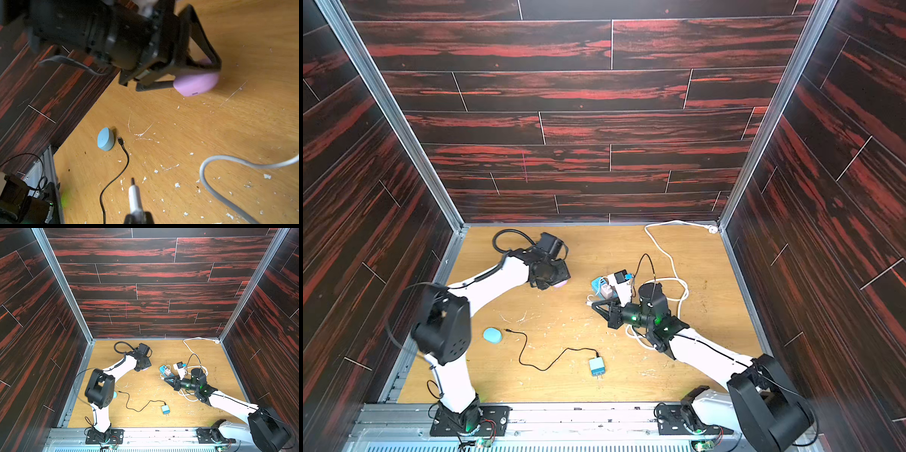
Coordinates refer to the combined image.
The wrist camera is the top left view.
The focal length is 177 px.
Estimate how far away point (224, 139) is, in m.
0.268
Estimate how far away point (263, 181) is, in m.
0.210
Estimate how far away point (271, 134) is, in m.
0.230
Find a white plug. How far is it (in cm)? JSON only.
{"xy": [135, 195], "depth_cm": 10.2}
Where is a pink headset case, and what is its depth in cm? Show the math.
Position in the image: (197, 84)
Edges: (174, 87), (217, 83)
Span in pixels = √((217 − 174)² + (87 − 83)²) = 43 px
Actual span ≈ 5.5 cm
Distance from the camera = focal length × actual span ÷ span in pixels = 177 × 5.5 ÷ 43 = 22.6 cm
